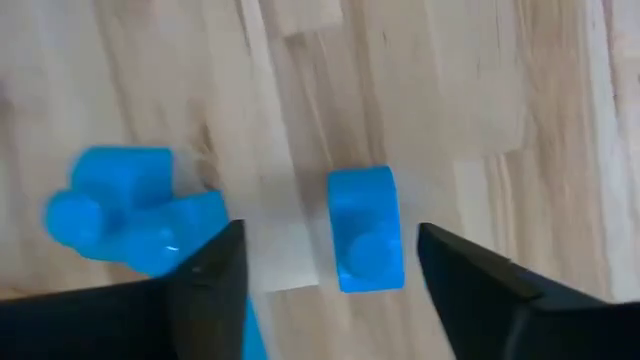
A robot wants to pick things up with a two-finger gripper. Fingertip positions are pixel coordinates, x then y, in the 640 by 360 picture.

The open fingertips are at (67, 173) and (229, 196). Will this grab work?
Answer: Yes

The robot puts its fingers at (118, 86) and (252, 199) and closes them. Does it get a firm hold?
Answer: No

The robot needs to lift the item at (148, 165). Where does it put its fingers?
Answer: [[71, 153], [199, 263]]

